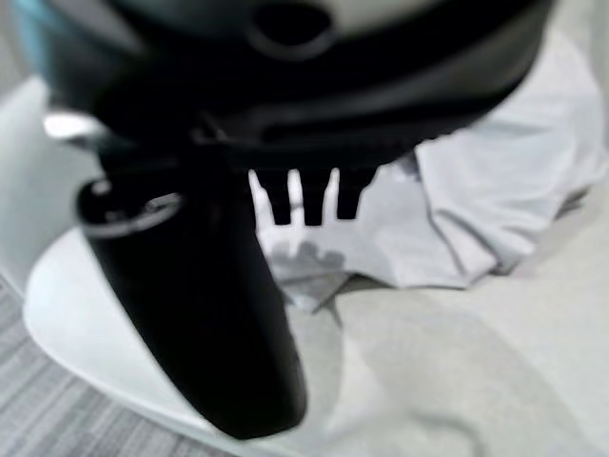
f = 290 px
Is the point at x=461, y=222 nearer to the point the photo was taken from than the point at x=98, y=57? Answer in JSON. -> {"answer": false}
Which lies at a shorter distance from the camera: the point at x=40, y=81 or the point at x=288, y=346? Answer in JSON. -> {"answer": "point at x=288, y=346"}
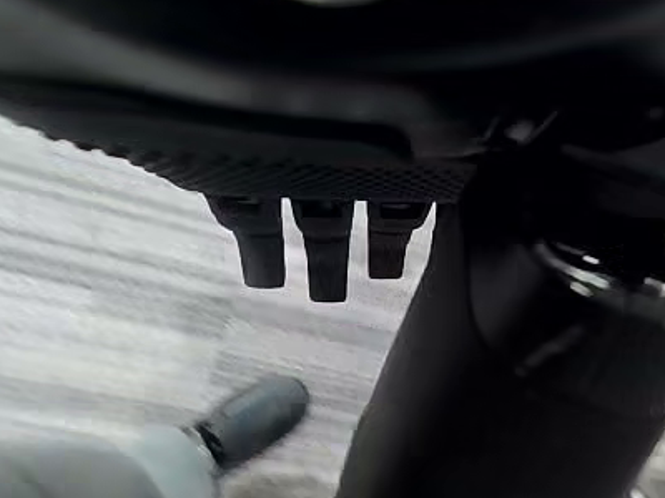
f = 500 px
Is the point at x=600, y=263 nearer to the point the photo was taken from than the point at x=148, y=356? Answer in JSON. -> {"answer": true}
